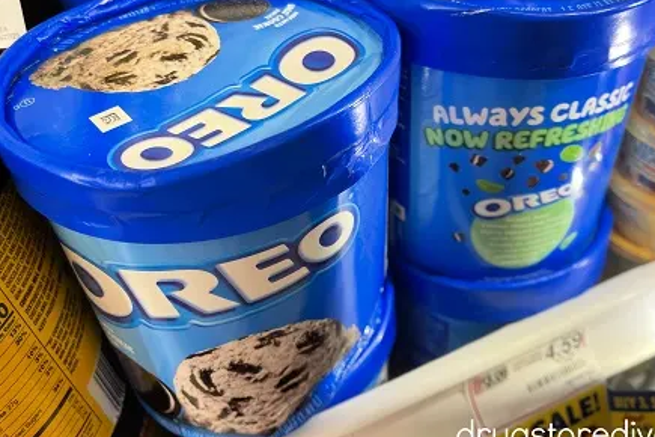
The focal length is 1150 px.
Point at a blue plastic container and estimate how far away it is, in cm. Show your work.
Pixel: (482, 302)
Edges: (398, 330), (606, 256)
Span in the image = √((606 - 398)² + (330 - 256)²) = 221 px
Real span ≈ 10.3 cm
Depth = focal length · real span / span in the image = 1150 · 10.3 / 221 = 53.6 cm
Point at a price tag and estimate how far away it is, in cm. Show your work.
Pixel: (532, 380)
Edges: (472, 409), (591, 351)
Span in the image = √((591 - 472)² + (409 - 351)²) = 132 px
Real span ≈ 5.7 cm
Depth = focal length · real span / span in the image = 1150 · 5.7 / 132 = 49.7 cm
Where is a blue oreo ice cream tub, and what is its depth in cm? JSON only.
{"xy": [514, 71], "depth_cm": 44.7}
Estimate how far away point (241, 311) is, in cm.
42.7
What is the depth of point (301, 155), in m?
0.40
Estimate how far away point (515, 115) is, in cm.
46.1
